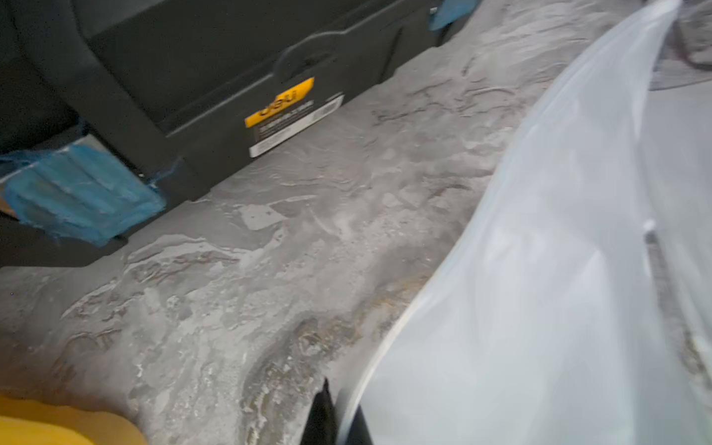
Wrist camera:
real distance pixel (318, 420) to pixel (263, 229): 19.8 centimeters
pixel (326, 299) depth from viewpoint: 26.0 centimeters
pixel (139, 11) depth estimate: 10.8 centimeters
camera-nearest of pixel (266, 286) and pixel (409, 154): pixel (266, 286)
